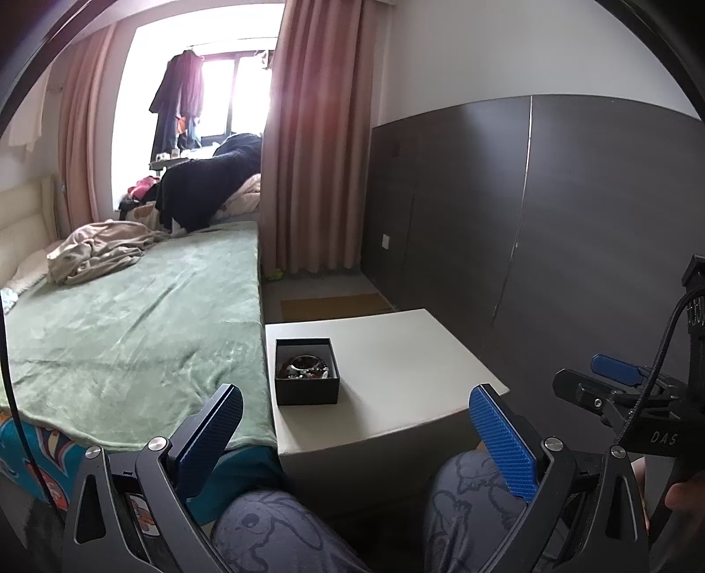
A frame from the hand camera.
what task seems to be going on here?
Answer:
probably handling a watch or bracelet in a box
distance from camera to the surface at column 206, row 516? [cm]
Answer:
23.3 cm
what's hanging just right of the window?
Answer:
a pinkish-brown curtain
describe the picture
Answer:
A wide-angle view of a bedroom with a green-covered bed, a white table holding an open dark box with a shiny watch or bracelet in it, dark wall panels, and gripper jaws in front of a seated person's legs.
